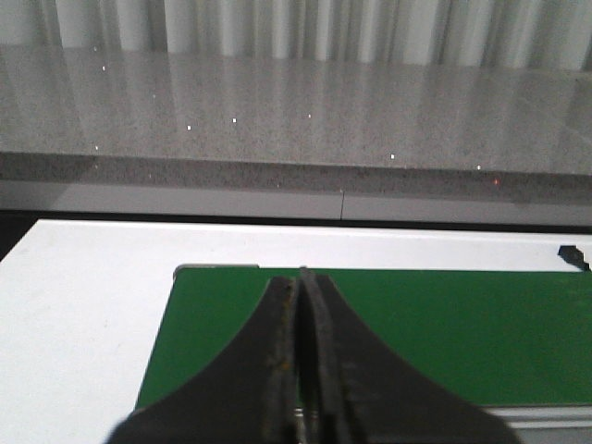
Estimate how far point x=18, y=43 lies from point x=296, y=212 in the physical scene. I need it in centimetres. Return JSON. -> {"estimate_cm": 95.8}
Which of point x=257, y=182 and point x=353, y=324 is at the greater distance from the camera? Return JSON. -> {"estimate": "point x=257, y=182"}
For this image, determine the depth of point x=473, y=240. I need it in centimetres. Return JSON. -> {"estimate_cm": 62.3}
